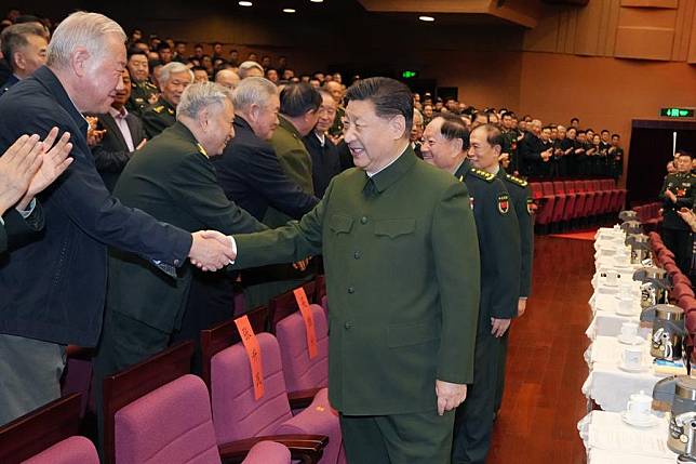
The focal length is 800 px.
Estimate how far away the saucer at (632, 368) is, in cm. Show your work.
Edge pixels: (618, 367), (651, 368)
Actual size: about 14.1 cm
Size in pixels = sqrt((651 - 618)^2 + (368 - 367)^2) = 33 px
Distance = focal length * actual size / size in pixels = 800 * 14.1 / 33 = 341.8 cm
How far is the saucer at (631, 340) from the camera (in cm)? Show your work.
Edge pixels: (618, 341), (645, 340)
Actual size: about 13.0 cm
Size in pixels = sqrt((645 - 618)^2 + (341 - 340)^2) = 27 px
Distance = focal length * actual size / size in pixels = 800 * 13.0 / 27 = 385.2 cm
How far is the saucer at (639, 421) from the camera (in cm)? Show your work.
Edge pixels: (621, 417), (661, 419)
Actual size: about 13.3 cm
Size in pixels = sqrt((661 - 621)^2 + (419 - 417)^2) = 40 px
Distance = focal length * actual size / size in pixels = 800 * 13.3 / 40 = 266.0 cm
